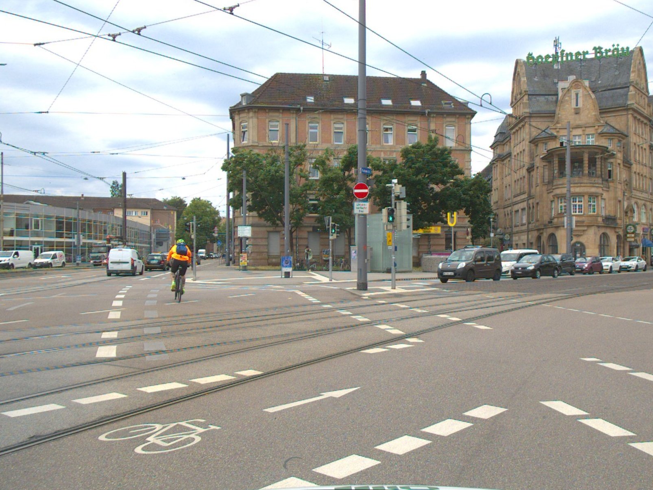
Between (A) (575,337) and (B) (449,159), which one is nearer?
(A) (575,337)

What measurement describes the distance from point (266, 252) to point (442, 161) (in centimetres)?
1965

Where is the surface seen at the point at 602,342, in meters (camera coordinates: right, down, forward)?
(4.59, 1.55, 10.79)

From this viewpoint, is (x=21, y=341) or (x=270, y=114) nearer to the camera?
(x=21, y=341)

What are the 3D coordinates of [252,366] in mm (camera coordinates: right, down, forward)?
(-919, 1447, 8254)

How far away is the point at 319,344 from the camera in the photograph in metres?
10.1

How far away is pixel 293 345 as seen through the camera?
10014 mm

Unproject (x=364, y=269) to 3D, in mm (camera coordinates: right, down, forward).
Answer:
(2738, 1685, 47705)

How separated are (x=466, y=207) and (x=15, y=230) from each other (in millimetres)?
53501

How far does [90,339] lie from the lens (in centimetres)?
1111

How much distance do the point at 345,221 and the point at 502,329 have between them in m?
47.3

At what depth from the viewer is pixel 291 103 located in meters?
67.3

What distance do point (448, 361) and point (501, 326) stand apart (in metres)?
4.23

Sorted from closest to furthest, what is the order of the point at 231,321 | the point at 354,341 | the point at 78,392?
the point at 78,392, the point at 354,341, the point at 231,321

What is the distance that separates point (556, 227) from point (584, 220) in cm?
354

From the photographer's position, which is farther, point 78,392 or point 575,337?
point 575,337

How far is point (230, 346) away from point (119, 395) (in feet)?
11.8

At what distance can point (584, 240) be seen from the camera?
68604 millimetres

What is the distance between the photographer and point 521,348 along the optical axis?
9.91 meters

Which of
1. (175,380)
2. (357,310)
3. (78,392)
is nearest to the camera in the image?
(78,392)

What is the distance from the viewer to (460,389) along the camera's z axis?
707 cm

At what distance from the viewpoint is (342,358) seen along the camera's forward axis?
887cm

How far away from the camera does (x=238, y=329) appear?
40.5ft
